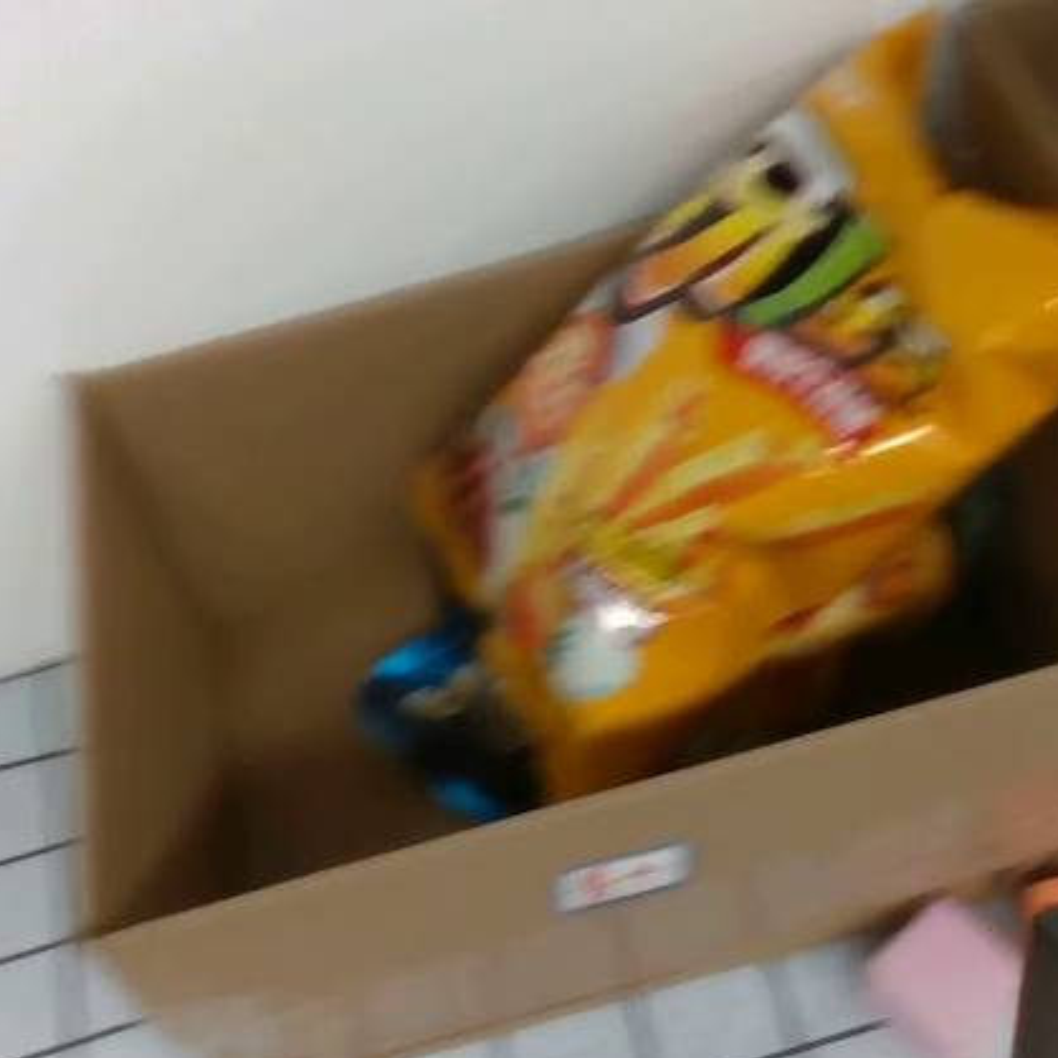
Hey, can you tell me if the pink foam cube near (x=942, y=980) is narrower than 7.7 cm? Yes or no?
Yes.
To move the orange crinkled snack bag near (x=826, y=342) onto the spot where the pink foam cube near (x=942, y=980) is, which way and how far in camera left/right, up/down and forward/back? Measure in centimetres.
right: 4.2, down: 19.5 and forward: 3.2
